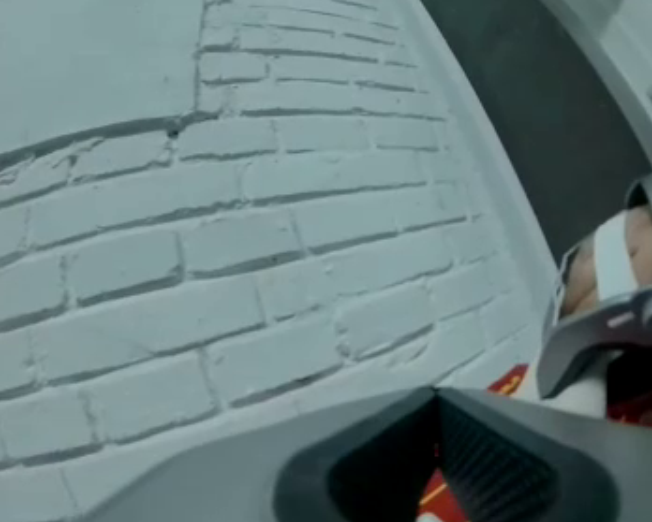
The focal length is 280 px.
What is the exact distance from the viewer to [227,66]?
0.355m

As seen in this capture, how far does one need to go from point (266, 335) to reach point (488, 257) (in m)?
0.316

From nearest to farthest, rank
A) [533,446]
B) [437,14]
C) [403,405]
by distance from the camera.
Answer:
[533,446] → [403,405] → [437,14]

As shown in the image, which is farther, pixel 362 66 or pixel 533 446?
pixel 362 66

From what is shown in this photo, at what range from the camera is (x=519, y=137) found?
14.18 inches

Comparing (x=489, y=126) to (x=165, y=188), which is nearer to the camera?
(x=165, y=188)

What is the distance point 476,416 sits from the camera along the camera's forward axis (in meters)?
0.074

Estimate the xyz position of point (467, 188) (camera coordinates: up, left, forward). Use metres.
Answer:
(0.118, -0.218, 0.397)

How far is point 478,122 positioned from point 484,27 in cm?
18.8

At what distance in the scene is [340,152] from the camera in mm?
359

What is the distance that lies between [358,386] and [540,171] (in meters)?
0.408

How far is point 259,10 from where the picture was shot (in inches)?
15.71

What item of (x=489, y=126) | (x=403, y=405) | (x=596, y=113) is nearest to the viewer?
(x=403, y=405)

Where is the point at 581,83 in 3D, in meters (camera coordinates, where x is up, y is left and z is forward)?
(0.253, -0.328, 0.237)

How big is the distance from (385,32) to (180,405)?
2.165ft

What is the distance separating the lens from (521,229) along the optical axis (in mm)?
373

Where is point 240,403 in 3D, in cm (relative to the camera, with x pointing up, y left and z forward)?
(-13.1, 8.5, 26.1)

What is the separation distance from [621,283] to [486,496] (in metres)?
0.108

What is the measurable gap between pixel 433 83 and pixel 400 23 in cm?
19.1

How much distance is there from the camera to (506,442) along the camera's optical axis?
0.187 ft

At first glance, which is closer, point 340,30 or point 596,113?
point 596,113

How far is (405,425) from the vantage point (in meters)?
0.083

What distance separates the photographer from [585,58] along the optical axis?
219 mm
